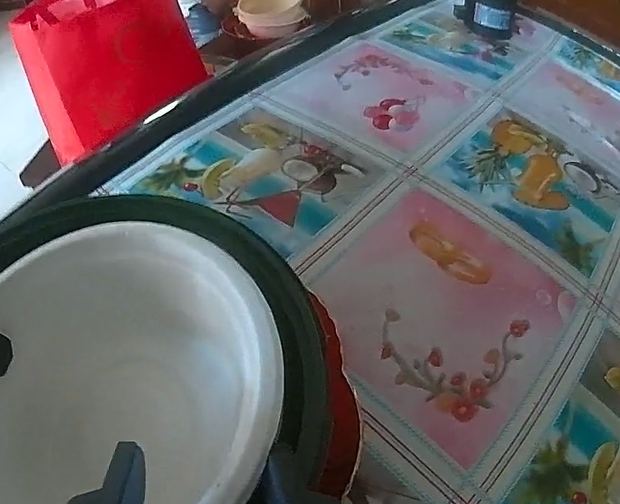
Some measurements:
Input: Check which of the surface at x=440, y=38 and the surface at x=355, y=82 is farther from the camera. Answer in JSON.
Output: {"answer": "surface at x=440, y=38"}
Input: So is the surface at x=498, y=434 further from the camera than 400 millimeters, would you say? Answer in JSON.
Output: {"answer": false}
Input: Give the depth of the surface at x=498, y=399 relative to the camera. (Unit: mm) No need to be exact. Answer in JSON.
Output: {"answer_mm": 210}
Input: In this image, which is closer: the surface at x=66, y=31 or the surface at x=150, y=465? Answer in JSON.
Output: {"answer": "surface at x=150, y=465"}
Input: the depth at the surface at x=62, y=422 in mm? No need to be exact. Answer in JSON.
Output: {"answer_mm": 153}
